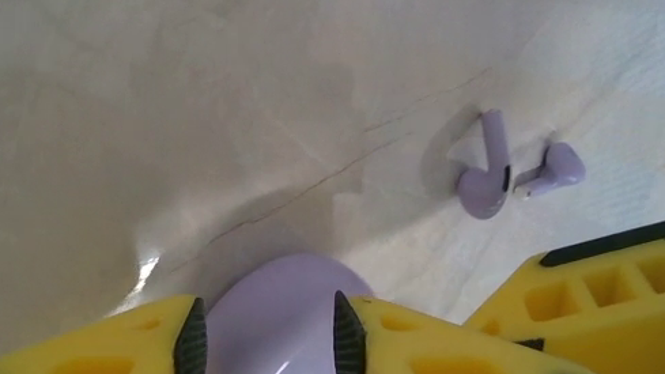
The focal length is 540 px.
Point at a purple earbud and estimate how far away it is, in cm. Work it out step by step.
Pixel: (482, 188)
Opposite edges: (472, 215), (504, 127)
Size in pixels = √((504 - 472)² + (215 - 127)²) = 94 px
True size ≈ 2.8 cm
Depth = focal length · true size / size in pixels = 540 · 2.8 / 94 = 16.1 cm
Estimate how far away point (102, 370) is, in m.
0.068
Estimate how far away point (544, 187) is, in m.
0.196
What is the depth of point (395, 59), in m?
0.127
